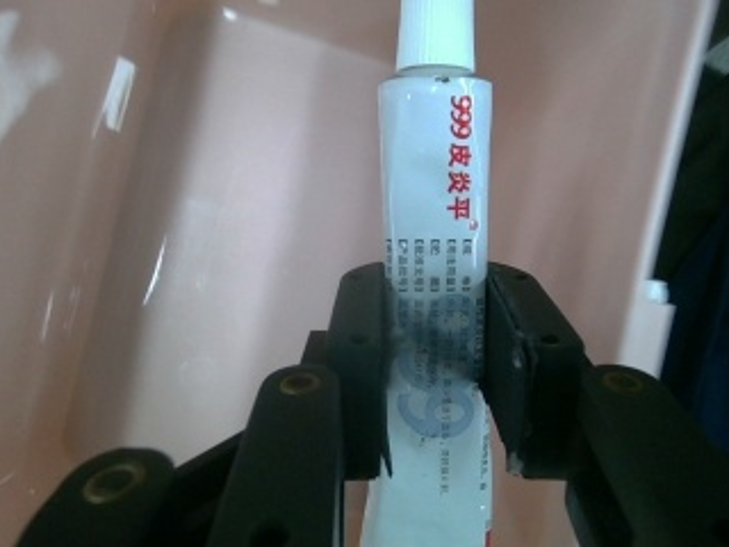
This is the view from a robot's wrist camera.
### If I'm looking through this camera, how far away is the pink box wall at (133, 229) (m)? No need to be exact.
0.20 m.

### how far apart the spot at pixel (7, 283) and the pink box wall at (133, 229)
Report lengths in m. No need to be exact.
0.05 m.

### The spot at pixel (7, 283) and the white tube at (431, 217): which one is nearer to the camera?
The white tube at (431, 217).

### More than 0.5 m between the camera and the spot at pixel (668, 226)?
No.

### How far apart, point to point, are the spot at pixel (105, 343) and the white tube at (431, 217) (m)? No need to be exact.
0.16 m.

### How far off is the spot at pixel (258, 240) from whoever took this picture (m)? No need to be exact.
0.21 m.

### Need depth of the spot at pixel (673, 121) from the camera. Report lengths in m. No need to be exact.
0.11 m.

### How far is the spot at pixel (684, 44) from where the picture was taken (m)? No need to be exact.
0.11 m.

